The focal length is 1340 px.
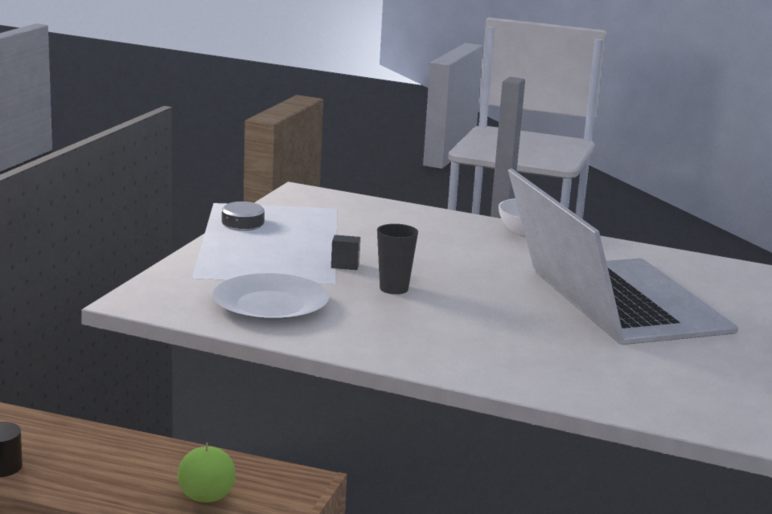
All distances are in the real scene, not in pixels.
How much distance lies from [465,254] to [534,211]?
0.817 feet

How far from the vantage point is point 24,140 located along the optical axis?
18.466 ft

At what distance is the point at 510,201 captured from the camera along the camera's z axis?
2773 mm

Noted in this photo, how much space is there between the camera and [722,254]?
505.0 cm

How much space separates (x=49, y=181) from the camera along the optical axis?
8.622ft

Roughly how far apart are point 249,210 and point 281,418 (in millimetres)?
1107

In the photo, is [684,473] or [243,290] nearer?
[243,290]

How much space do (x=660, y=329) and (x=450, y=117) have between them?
3.672 metres

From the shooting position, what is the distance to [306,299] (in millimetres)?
2331

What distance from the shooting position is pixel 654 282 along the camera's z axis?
8.149ft

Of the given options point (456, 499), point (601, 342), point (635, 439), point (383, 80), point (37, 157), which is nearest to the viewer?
point (635, 439)

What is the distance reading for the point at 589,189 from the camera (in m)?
5.734

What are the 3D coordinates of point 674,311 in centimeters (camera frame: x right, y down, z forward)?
(50.6, 9.5, 235.7)

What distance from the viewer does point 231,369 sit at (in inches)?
153.71

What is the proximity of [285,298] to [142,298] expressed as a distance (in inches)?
9.67

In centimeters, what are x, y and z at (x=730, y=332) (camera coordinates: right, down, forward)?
(59.0, 12.9, 230.2)

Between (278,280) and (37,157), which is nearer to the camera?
(278,280)
